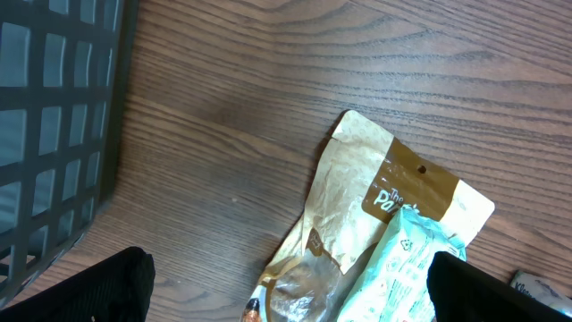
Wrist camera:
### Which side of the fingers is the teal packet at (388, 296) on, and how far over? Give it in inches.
3.0 right

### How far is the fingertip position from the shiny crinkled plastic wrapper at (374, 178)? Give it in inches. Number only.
5.6

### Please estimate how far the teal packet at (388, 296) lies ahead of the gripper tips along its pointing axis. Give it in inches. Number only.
3.1

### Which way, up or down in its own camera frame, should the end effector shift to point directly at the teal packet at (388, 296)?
down

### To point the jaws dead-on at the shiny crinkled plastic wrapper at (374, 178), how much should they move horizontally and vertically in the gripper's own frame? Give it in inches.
2.6 right, 1.4 down

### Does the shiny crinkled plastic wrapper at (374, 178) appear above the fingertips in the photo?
yes

